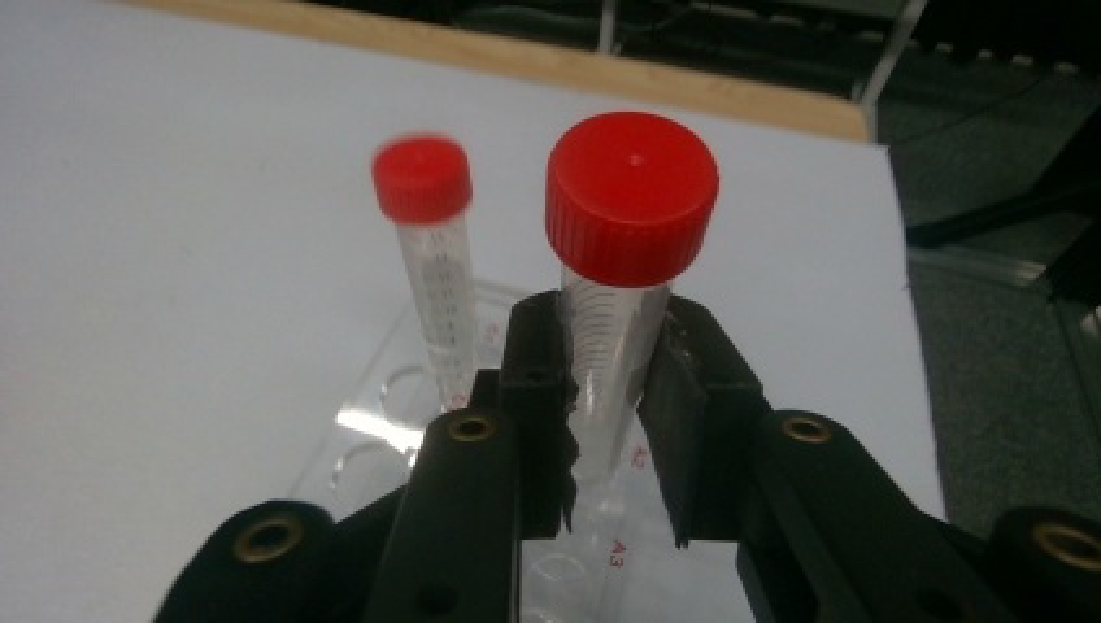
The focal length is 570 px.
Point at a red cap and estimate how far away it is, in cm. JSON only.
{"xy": [632, 172], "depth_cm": 5.4}
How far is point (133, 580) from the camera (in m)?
0.180
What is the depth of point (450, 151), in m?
0.120
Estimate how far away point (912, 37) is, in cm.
177.0
